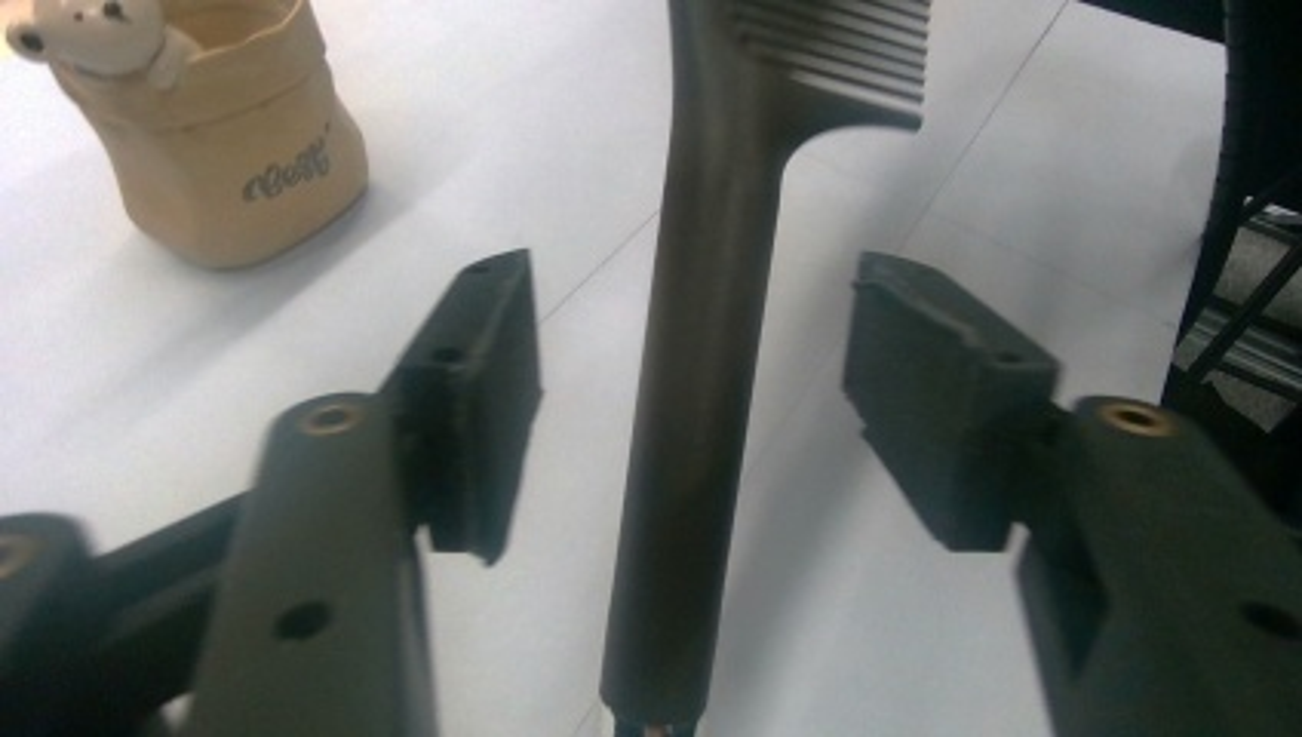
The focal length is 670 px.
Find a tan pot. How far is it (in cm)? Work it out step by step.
Position in the image: (237, 152)
Endpoints: (118, 181), (328, 71)
Size in the image = sqrt((328 - 118)**2 + (181 - 71)**2) = 237 px
Actual size ~ 7.8 cm
Depth = focal length * actual size / size in the image = 670 * 7.8 / 237 = 22.1 cm
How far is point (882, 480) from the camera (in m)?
0.216
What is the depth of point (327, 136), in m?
0.239
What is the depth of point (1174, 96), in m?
0.362
